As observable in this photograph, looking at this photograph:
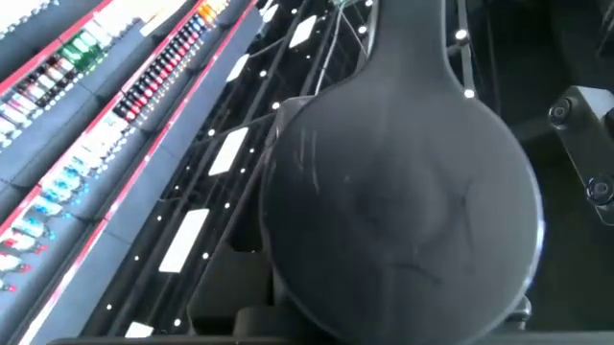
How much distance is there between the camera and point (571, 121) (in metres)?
0.225
